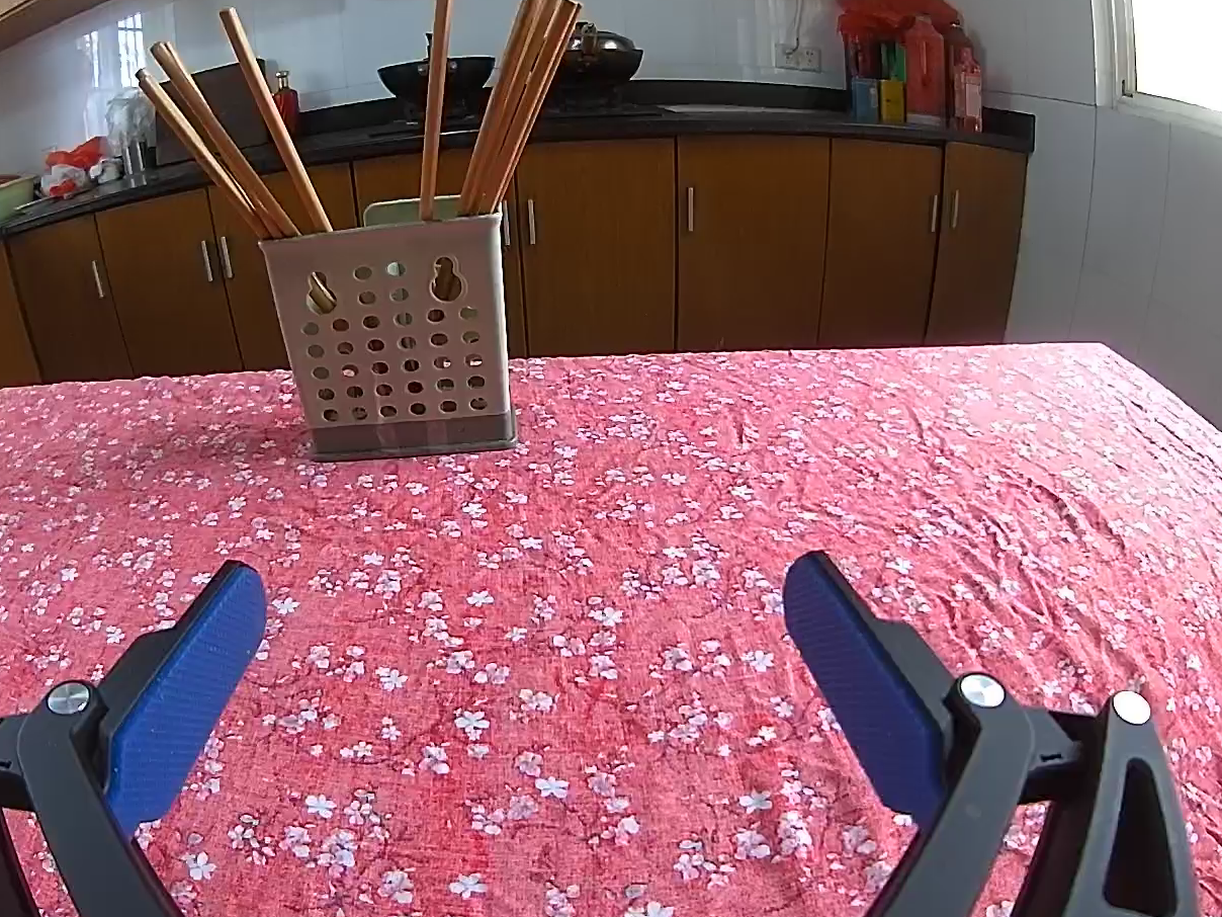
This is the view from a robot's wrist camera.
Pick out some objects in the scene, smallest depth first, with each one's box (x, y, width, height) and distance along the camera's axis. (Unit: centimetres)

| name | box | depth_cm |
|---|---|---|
| brown wooden chopstick | [152, 41, 147, 196] | 25.6 |
| perforated plastic utensil holder | [261, 214, 255, 246] | 34.0 |
| red plastic bottle | [950, 41, 33, 92] | 135.5 |
| black wok | [554, 23, 89, 70] | 141.9 |
| red plastic bottle | [902, 14, 46, 113] | 142.5 |
| black wok | [378, 57, 117, 60] | 145.6 |

